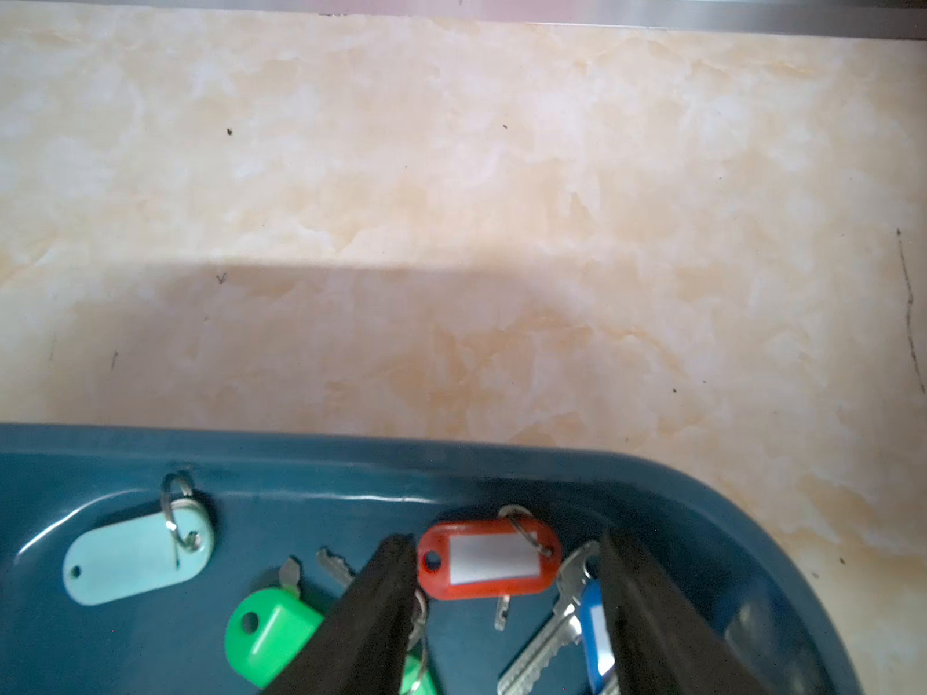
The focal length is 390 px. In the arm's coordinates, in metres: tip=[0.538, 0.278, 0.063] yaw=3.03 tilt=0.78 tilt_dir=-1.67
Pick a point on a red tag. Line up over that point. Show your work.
Red tag: at (488, 560)
Spot straight below the gripper: (507, 542)
Offset right in the picture ≈ -0.006 m
Offset up in the picture ≈ -0.006 m
Picture right, in the arm's axes = (cos(yaw), sin(yaw)) = (cos(3.03), sin(3.03)) = (-0.994, 0.111)
Picture up, in the arm's axes = (-sin(yaw), cos(yaw)) = (-0.111, -0.994)
Move = offset right × picture right + offset up × picture up = -0.006 × (-0.994, 0.111) + (-0.006) × (-0.111, -0.994) = (0.007, 0.005) m
Goal = tip + move = (0.538, 0.278) + (0.007, 0.005) = (0.545, 0.283) m
Distance to move = √(0.007² + 0.005²) = 0.009 m
Lined up already (within 0.02 m)? 0.009 < 0.02, so yes
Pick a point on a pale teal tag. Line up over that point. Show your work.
Pale teal tag: at (137, 558)
Spot straight below the gripper: (507, 542)
Offset right in the picture ≈ -0.124 m
Offset up in the picture ≈ -0.007 m
Picture right, in the arm's axes = (cos(yaw), sin(yaw)) = (cos(3.03), sin(3.03)) = (-0.994, 0.111)
Picture up, in the arm's axes = (-sin(yaw), cos(yaw)) = (-0.111, -0.994)
Move = offset right × picture right + offset up × picture up = -0.124 × (-0.994, 0.111) + (-0.007) × (-0.111, -0.994) = (0.124, -0.007) m
Goal = tip + move = (0.538, 0.278) + (0.124, -0.007) = (0.662, 0.271) m
Distance to move = √(0.124² + (-0.007)²) = 0.124 m
Lined up already (within 0.02 m)? 0.124 ≥ 0.02, so no
